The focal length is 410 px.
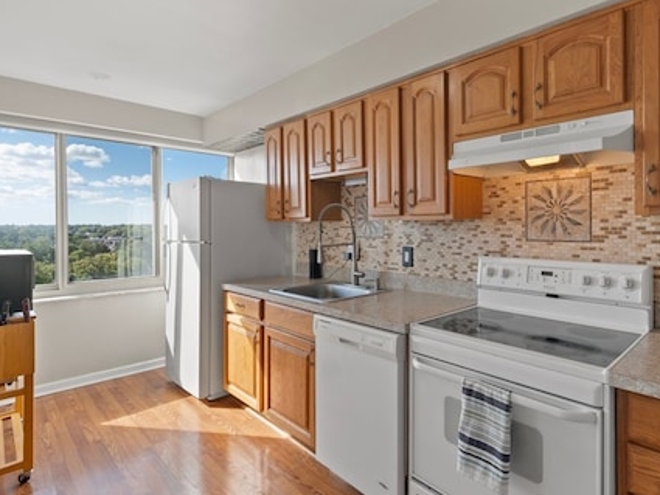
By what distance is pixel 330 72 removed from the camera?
2676 mm

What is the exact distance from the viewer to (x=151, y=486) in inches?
91.3

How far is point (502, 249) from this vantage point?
2071 millimetres

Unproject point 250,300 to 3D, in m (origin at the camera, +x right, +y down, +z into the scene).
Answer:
(-0.51, 0.36, 2.97)

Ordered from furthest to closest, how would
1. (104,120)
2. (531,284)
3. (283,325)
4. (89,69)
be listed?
(104,120)
(89,69)
(283,325)
(531,284)

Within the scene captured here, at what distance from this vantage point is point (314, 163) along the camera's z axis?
116 inches

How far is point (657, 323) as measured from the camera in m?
1.49

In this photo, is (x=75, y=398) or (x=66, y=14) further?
(x=75, y=398)

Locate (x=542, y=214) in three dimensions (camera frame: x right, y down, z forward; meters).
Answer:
(1.05, -0.16, 1.88)

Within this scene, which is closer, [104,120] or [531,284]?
[531,284]

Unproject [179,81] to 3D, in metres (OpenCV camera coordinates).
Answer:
(-1.12, -1.28, 3.31)

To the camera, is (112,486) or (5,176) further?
(5,176)

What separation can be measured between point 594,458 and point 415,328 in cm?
77

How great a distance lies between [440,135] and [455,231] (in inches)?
23.6

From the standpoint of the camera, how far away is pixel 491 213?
2.12 metres

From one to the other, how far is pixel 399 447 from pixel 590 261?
1182 millimetres

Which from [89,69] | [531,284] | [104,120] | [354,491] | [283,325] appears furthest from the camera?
[104,120]

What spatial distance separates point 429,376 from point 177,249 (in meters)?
2.55

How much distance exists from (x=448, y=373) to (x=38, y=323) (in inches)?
135

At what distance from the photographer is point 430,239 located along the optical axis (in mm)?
2472

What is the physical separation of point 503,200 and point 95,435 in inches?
115

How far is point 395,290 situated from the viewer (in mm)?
2641

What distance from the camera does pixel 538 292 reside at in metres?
1.80
